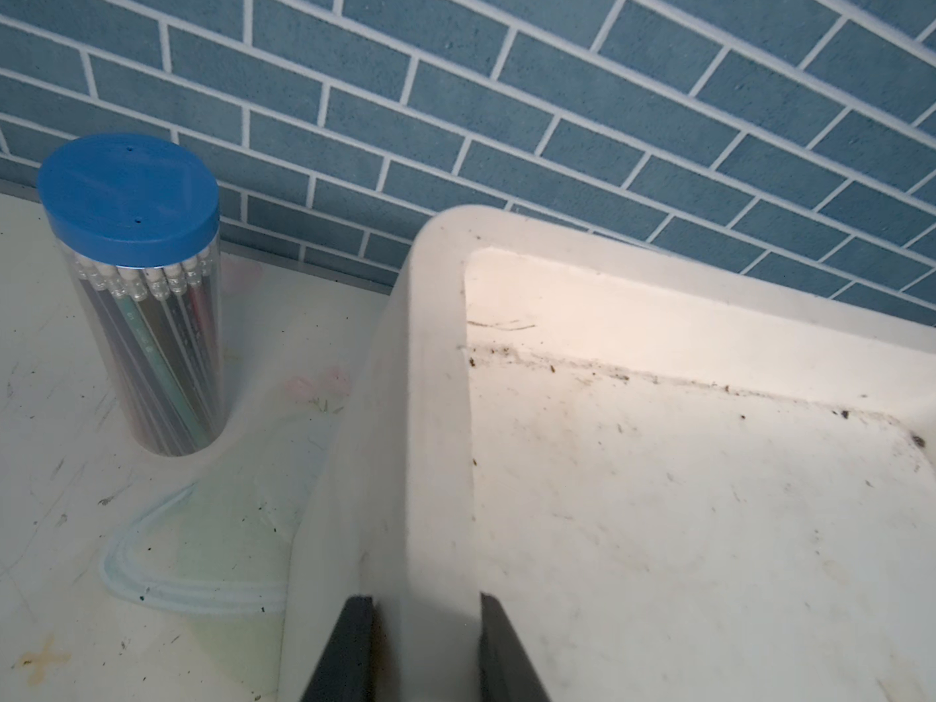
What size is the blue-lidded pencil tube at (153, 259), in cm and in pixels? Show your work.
Real span ≈ 20.1 cm
Edges: (106, 134), (219, 432)
Span in the image = √((219 − 106)² + (432 − 134)²) = 319 px
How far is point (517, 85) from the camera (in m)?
0.347
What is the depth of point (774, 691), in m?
0.120
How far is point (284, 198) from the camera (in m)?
0.433
